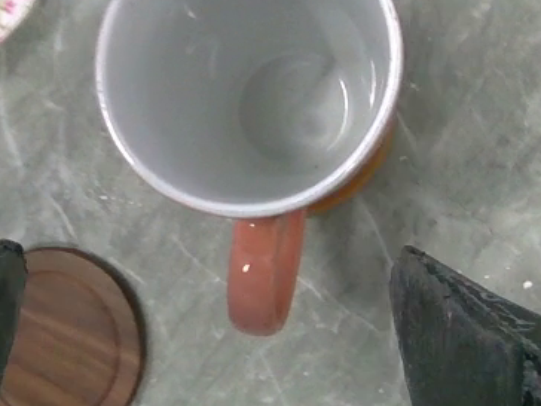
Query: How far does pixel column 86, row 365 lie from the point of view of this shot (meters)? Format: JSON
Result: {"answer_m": 0.285}
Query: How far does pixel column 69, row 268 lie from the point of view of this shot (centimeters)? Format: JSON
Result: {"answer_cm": 28.7}
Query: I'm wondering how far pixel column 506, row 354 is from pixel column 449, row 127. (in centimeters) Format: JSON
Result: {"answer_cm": 18.5}
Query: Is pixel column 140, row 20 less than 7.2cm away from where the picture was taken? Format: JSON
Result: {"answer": false}
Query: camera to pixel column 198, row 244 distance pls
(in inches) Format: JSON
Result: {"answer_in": 11.1}
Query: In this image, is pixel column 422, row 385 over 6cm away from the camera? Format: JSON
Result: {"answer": true}
